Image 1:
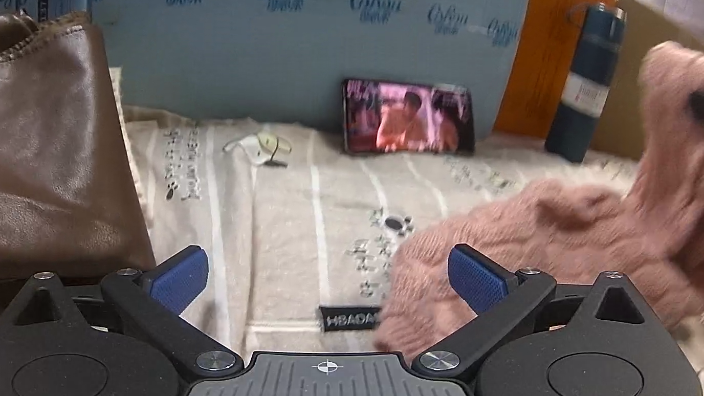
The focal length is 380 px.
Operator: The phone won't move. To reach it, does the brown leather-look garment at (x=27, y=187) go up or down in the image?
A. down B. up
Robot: B
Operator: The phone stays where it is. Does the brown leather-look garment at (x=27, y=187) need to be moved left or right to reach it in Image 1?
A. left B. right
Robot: B
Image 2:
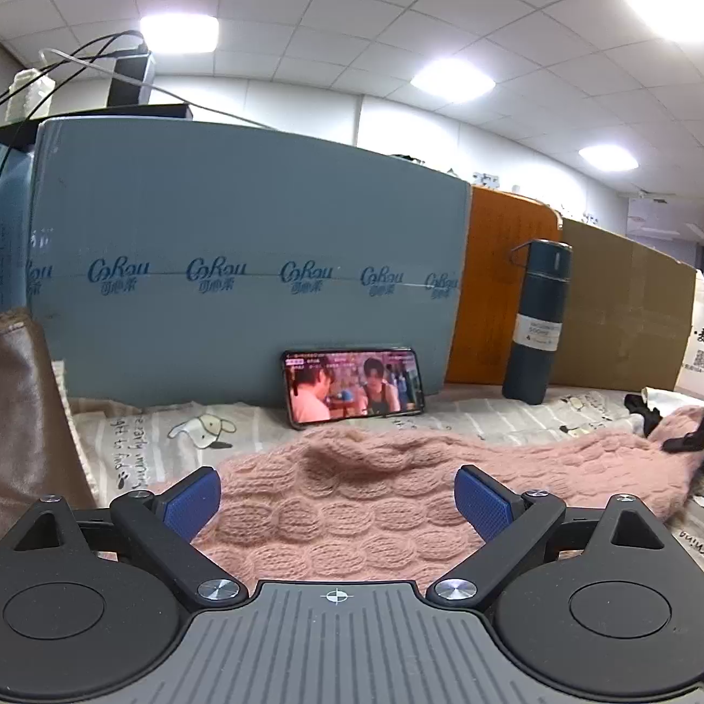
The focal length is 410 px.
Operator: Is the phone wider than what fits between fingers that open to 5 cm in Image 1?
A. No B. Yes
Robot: B
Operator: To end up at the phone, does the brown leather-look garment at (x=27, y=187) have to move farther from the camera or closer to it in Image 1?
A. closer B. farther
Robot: B
